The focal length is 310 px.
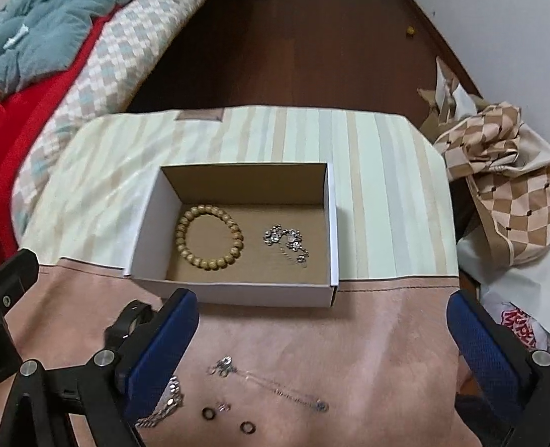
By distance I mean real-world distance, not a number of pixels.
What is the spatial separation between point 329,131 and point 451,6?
1314 mm

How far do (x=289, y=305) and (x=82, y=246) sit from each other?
27.0 centimetres

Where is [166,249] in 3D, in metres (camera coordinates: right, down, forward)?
(-0.118, 0.029, 0.319)

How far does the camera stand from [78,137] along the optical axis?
0.452 metres

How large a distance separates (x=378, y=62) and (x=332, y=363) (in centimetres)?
134.0

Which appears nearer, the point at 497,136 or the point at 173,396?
the point at 173,396

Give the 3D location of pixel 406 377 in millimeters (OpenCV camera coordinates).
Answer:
(116, 146, 244)

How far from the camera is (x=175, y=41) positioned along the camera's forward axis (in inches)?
57.45

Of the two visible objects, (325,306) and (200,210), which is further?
(200,210)

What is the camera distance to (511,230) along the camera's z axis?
1.731ft

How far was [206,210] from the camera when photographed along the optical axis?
0.348 metres

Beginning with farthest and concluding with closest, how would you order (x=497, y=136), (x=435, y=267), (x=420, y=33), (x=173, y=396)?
(x=420, y=33)
(x=497, y=136)
(x=435, y=267)
(x=173, y=396)

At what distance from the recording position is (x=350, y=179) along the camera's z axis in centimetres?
35.5

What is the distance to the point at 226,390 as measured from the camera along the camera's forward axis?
0.849 feet

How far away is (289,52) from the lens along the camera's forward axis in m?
1.293

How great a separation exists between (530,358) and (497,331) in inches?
0.58

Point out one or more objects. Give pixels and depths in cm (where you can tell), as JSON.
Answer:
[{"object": "thin silver necklace", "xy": [269, 383]}, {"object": "open cardboard box", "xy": [244, 295], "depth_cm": 26.1}, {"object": "bead bracelet", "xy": [207, 235]}, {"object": "table", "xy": [390, 366], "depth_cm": 25.2}]

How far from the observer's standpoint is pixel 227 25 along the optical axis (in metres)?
1.508
